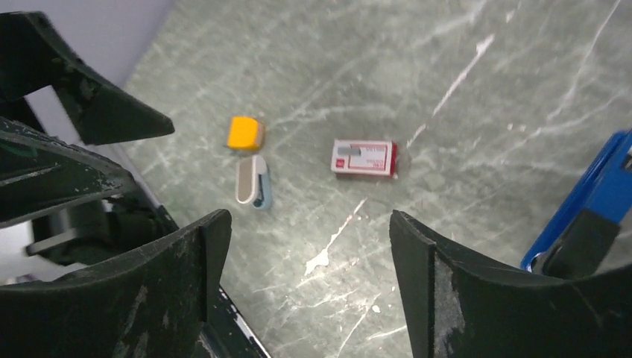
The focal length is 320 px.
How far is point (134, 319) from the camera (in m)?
0.07
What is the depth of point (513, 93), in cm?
31.6
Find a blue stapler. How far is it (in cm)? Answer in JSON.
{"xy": [567, 253], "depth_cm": 23.0}
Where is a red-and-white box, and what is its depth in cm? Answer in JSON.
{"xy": [361, 156], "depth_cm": 35.7}
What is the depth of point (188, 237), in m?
0.11
